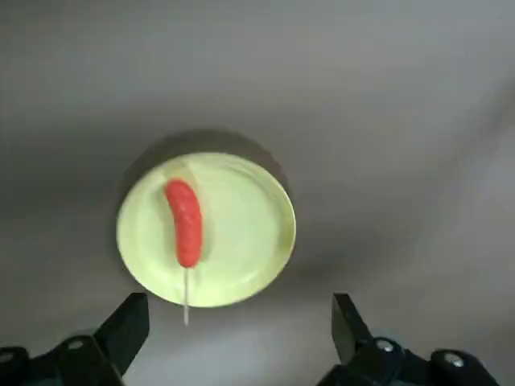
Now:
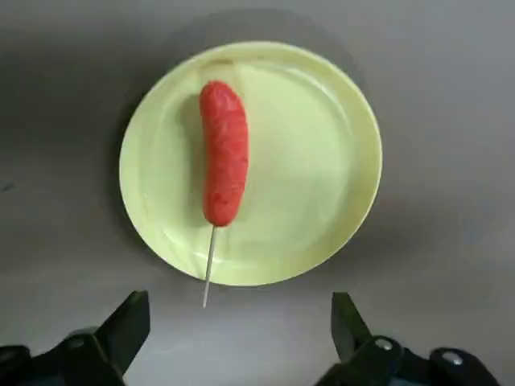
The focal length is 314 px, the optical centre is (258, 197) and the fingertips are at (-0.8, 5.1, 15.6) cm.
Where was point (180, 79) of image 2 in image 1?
[153, 177]
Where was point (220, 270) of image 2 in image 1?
[195, 296]
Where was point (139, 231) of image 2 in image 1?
[133, 274]
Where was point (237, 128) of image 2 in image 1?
[192, 206]
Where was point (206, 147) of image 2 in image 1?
[173, 219]
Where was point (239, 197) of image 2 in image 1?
[198, 248]
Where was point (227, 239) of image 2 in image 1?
[198, 275]
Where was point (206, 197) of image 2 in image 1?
[177, 249]
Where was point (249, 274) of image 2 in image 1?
[217, 298]
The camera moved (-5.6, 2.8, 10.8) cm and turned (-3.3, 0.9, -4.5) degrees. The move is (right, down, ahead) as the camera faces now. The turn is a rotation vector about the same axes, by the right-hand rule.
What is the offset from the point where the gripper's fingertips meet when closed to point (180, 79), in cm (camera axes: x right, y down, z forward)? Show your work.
Match in image 1: (153, 177)
Lens distortion: small
With the camera's turn undone = (153, 177) rotated by (3.3, -0.9, 4.5) degrees = (149, 150)
Parallax in y = 150 − 79 = 71 px
Pixels from centre = 150 − 197 = -47 px
Depth = (focal length × move down − pixels from centre × move ahead) ÷ parallax = (314 × 2.8 − (-47) × 10.8) ÷ 71 = (879.2 − (-507.6)) ÷ 71 = 1386.8 ÷ 71 = 19.5 cm
Right of the camera = (x − centre x) × depth ÷ focal length = (180 − 258) × 19.5 ÷ 314 = -4.8 cm
Down from the camera = (y − centre y) × depth ÷ focal length = (79 − 197) × 19.5 ÷ 314 = -7.3 cm
From the fingertips = (right, down, depth) − fingertips = (-4.8, -7.3, 19.5) − (-0.8, 5.1, 15.6) = (-4.0, -12.4, 3.9) cm
Is that point where the fingertips would close? no
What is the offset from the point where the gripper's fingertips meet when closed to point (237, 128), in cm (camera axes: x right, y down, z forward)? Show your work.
Match in image 1: (192, 206)
Lens distortion: small
With the camera's turn undone = (192, 206) rotated by (3.3, -0.9, 4.5) degrees = (187, 183)
Parallax in y = 183 − 128 = 55 px
Pixels from centre = 183 − 197 = -14 px
Depth = (focal length × move down − pixels from centre × move ahead) ÷ parallax = (314 × 2.8 − (-14) × 10.8) ÷ 55 = (879.2 − (-151.2)) ÷ 55 = 1030.4 ÷ 55 = 18.7 cm
Right of the camera = (x − centre x) × depth ÷ focal length = (237 − 258) × 18.7 ÷ 314 = -1.3 cm
Down from the camera = (y − centre y) × depth ÷ focal length = (128 − 197) × 18.7 ÷ 314 = -4.1 cm
From the fingertips = (right, down, depth) − fingertips = (-1.3, -4.1, 18.7) − (-0.8, 5.1, 15.6) = (-0.5, -9.2, 3.1) cm
Is that point where the fingertips would close? no
